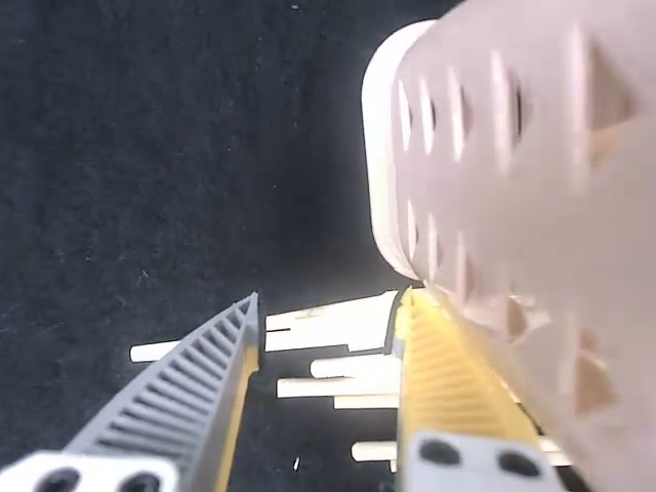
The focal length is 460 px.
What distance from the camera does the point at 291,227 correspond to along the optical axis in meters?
0.137

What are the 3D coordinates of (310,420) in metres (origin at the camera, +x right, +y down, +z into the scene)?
(-0.002, 0.059, 0.153)

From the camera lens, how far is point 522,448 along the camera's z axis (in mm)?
77

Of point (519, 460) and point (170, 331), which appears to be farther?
point (170, 331)

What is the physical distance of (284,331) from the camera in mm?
144

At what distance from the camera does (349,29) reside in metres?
0.125

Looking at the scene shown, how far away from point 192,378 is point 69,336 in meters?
0.067

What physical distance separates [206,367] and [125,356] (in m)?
0.058

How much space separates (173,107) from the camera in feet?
0.418

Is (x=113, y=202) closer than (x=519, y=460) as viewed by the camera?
No

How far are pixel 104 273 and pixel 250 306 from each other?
4.8cm

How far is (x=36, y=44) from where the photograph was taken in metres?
0.123

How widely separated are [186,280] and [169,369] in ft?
0.146

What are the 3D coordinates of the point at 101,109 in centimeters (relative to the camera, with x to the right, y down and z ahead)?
(-5.8, -3.5, 12.7)

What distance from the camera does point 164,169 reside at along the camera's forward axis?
0.131 metres

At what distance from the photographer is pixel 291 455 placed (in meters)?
0.156

